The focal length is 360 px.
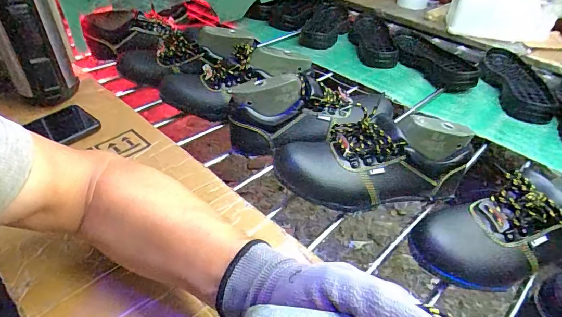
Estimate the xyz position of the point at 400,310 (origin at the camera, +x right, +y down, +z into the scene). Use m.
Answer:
(0.058, 0.073, 0.172)

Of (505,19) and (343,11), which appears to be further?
(343,11)

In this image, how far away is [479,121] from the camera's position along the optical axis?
2.198 feet

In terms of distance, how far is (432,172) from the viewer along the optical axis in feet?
1.536

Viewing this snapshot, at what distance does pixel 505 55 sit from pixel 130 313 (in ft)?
3.072

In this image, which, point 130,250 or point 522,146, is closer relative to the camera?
point 130,250

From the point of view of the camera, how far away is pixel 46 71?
523 millimetres

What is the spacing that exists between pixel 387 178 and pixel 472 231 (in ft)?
0.373

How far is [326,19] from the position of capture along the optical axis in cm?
106.0

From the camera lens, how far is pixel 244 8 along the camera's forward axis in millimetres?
1066

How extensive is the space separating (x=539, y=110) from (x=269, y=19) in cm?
72.3

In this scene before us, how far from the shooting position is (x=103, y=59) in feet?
2.566

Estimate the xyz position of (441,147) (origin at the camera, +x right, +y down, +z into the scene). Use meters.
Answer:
(0.208, -0.014, 0.462)

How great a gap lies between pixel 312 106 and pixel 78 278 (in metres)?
0.363

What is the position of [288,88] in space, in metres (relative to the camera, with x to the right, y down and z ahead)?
(0.010, -0.102, 0.519)

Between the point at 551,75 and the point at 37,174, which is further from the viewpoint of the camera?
the point at 551,75

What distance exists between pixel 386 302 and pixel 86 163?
0.861 ft

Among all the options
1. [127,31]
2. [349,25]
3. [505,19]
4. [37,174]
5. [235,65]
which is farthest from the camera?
[349,25]

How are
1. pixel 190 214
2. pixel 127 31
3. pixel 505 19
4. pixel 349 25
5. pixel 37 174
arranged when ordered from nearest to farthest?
1. pixel 37 174
2. pixel 190 214
3. pixel 127 31
4. pixel 505 19
5. pixel 349 25

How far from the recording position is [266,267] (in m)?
0.249

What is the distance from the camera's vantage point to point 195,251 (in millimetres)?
276

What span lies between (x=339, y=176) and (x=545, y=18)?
837 millimetres

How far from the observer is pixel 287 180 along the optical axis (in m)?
0.446
